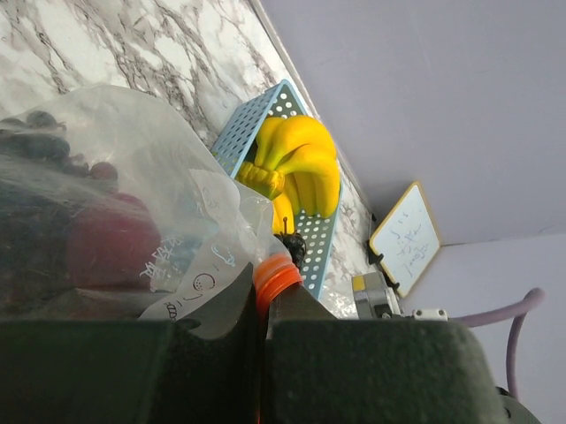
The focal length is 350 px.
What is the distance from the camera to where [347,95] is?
73.6cm

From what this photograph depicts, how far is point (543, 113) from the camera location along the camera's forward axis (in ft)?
2.186

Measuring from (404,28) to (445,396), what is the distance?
27.68 inches

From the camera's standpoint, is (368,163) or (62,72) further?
(368,163)

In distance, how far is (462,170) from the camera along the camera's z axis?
32.21 inches

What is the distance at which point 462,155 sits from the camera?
784mm

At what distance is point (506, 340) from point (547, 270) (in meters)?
0.215

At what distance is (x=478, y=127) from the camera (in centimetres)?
72.2

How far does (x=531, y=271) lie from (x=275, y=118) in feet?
2.743

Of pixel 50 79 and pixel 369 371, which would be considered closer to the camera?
pixel 369 371

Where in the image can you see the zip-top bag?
[115, 168]

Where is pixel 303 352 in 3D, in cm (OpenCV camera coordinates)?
(0.2, 1.2, 3.2)

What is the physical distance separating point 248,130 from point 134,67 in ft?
0.445

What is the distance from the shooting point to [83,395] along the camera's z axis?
2.9 centimetres

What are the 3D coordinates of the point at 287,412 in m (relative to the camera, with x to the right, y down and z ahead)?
(0.000, 0.016, 0.028)

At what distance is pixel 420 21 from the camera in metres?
0.592

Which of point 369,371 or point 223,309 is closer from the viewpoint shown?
point 369,371

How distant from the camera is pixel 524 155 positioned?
2.451 ft
